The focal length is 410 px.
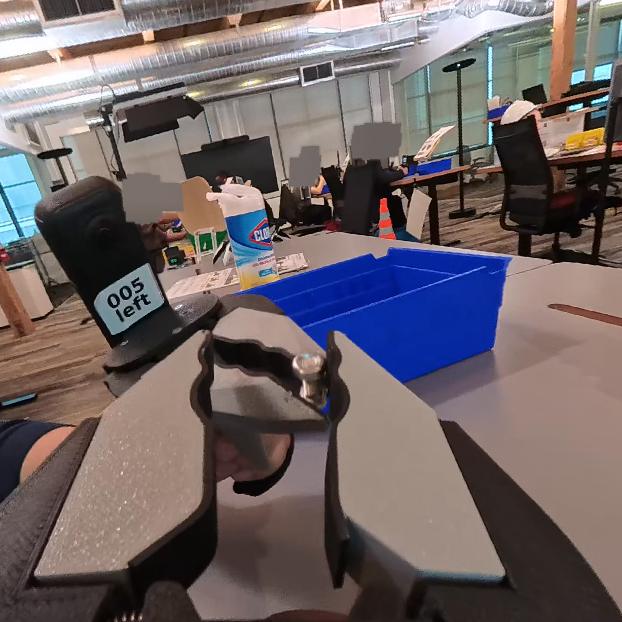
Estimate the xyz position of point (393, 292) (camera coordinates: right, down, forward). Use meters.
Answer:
(0.119, -0.023, 0.645)

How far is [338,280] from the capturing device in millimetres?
609

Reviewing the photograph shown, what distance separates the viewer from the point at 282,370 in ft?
0.548

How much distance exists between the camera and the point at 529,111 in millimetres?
3166

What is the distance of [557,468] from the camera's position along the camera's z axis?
0.294 m

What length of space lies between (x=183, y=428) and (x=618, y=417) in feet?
1.229

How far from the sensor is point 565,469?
292 mm

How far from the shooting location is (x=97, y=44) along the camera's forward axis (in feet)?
17.116

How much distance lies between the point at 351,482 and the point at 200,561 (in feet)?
0.102

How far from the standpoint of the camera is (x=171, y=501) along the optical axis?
0.067m

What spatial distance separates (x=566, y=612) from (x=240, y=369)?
12.3cm

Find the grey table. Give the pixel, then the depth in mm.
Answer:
(600, 440), 316 mm

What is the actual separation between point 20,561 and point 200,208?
195.0cm

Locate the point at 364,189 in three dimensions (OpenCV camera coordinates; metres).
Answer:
(0.273, -0.647, 2.436)

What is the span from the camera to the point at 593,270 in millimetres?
702
